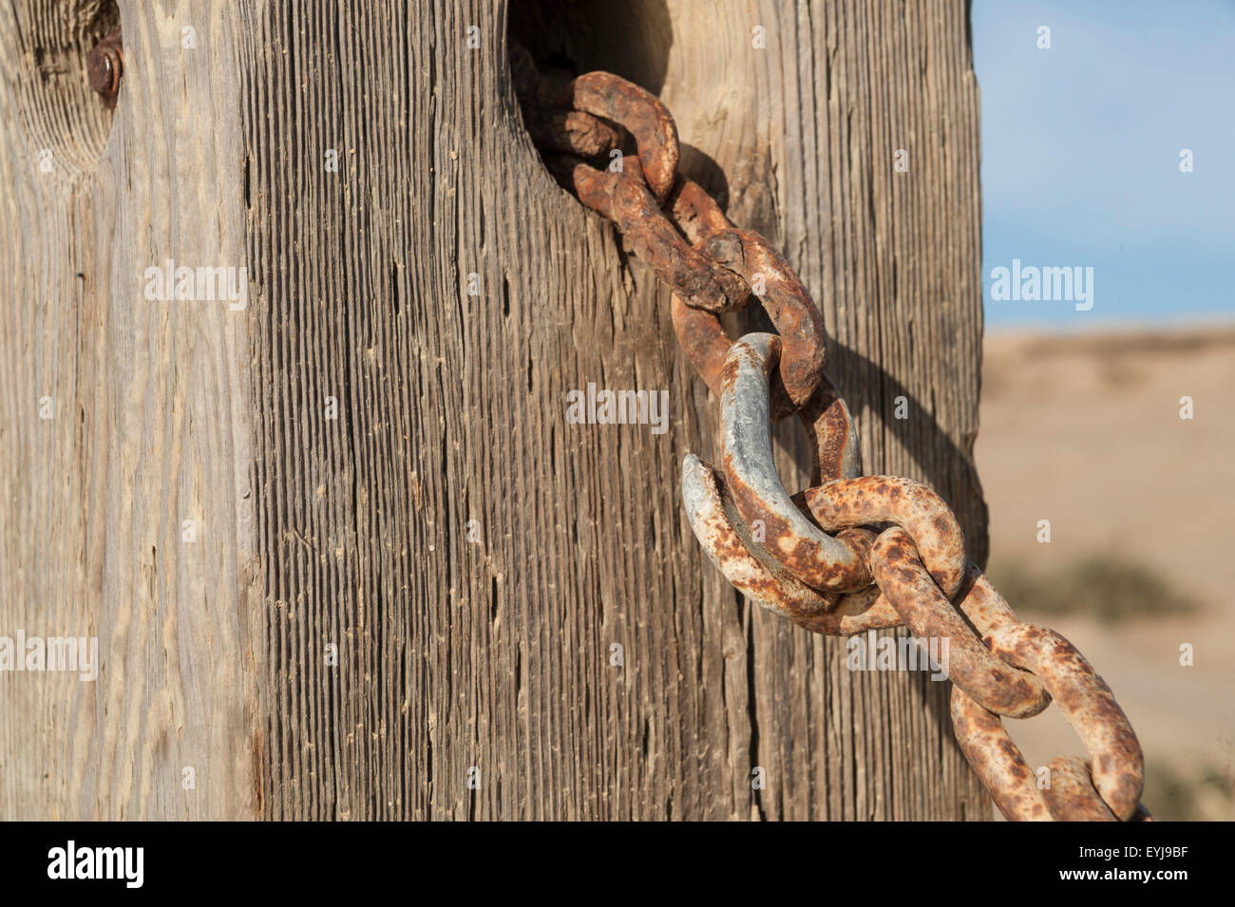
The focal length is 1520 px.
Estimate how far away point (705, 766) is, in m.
0.482
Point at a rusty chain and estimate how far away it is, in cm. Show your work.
Position in the image: (839, 510)
Endpoints: (518, 47), (1086, 819)
Span in the image = sqrt((1086 - 518)^2 + (819 - 47)^2) = 958 px
True span: about 24.0 cm
Distance = focal length * true span / span in the image = 1520 * 24.0 / 958 = 38.1 cm
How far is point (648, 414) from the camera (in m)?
0.473
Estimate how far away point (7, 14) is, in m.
0.495
